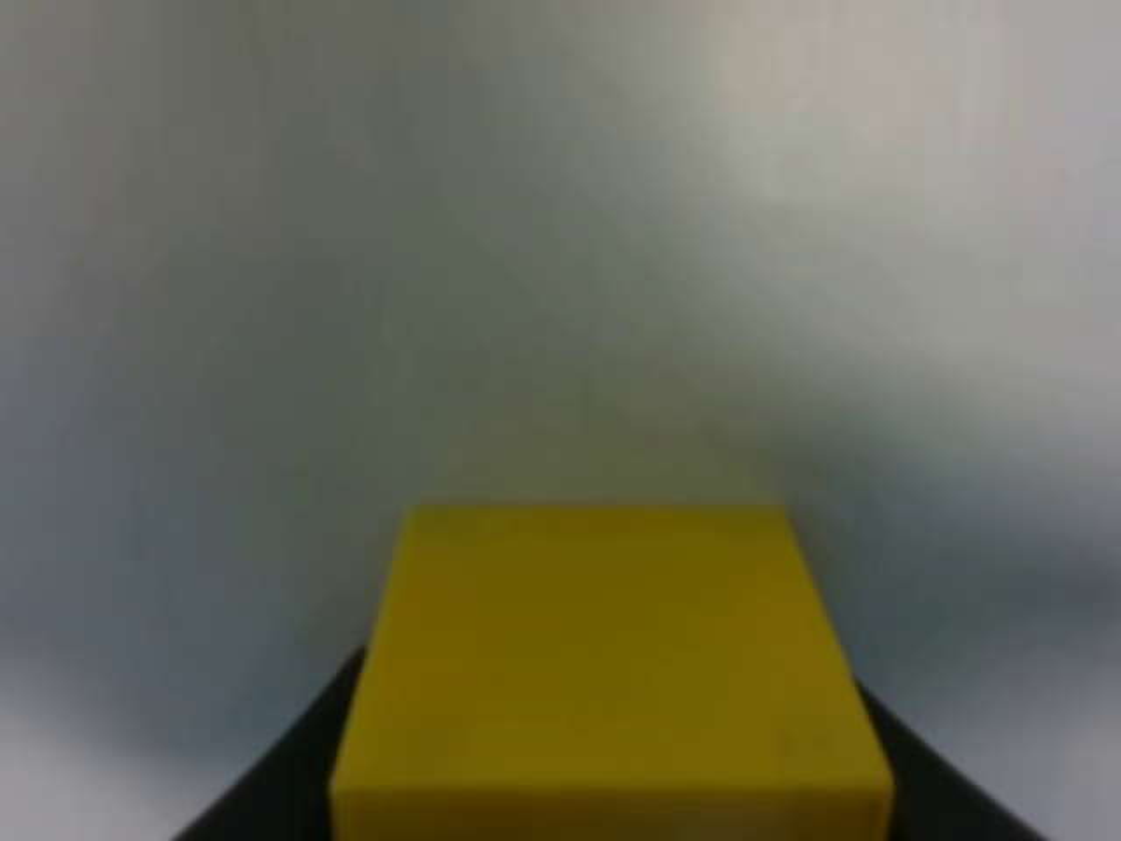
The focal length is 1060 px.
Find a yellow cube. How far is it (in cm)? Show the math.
Pixel: (585, 673)
Edges: (365, 673), (848, 673)
Size in the image = 848 - 365 = 483 px
True size ≈ 4.3 cm
Distance from the camera = focal length * true size / size in the image = 1060 * 4.3 / 483 = 9.4 cm
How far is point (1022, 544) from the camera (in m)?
0.118
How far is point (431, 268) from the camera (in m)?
0.102
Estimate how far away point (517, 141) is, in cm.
9.6
